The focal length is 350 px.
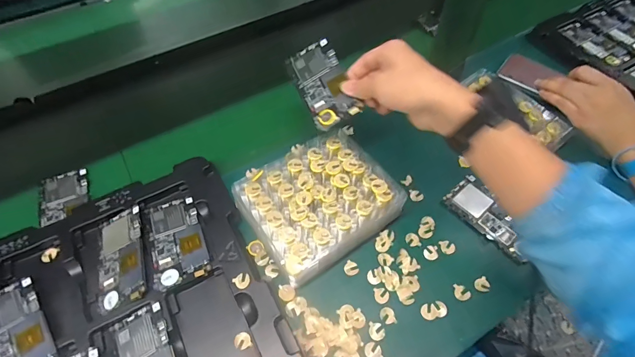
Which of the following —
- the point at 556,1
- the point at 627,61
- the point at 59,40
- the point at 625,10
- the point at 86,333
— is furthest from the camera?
the point at 556,1

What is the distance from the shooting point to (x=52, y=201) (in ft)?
1.63

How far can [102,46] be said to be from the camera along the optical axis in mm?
884

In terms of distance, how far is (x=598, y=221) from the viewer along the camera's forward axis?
283 mm

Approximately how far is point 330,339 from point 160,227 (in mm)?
254

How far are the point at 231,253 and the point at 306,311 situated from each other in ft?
0.37

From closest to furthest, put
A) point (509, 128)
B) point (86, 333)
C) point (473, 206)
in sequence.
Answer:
point (509, 128) → point (86, 333) → point (473, 206)

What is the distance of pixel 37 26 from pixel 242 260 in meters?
0.84

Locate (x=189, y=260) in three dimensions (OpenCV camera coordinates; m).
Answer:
(-0.154, 0.099, 0.418)

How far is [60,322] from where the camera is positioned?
15.17 inches

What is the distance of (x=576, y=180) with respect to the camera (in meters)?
0.31

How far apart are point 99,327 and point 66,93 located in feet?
1.60

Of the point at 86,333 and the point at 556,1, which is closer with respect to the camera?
the point at 86,333

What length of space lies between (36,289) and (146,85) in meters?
0.45

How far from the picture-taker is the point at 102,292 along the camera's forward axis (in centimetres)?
41.2

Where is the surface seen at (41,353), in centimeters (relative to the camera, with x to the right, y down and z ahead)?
(-28.9, 18.4, 36.5)

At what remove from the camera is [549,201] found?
311 mm

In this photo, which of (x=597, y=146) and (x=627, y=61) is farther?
(x=627, y=61)

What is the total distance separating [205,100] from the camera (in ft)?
2.53

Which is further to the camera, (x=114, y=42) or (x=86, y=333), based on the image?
(x=114, y=42)

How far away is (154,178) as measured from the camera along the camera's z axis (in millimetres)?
500

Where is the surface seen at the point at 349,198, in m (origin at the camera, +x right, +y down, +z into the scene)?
(0.040, 0.024, 0.428)

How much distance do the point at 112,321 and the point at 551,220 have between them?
46.1cm
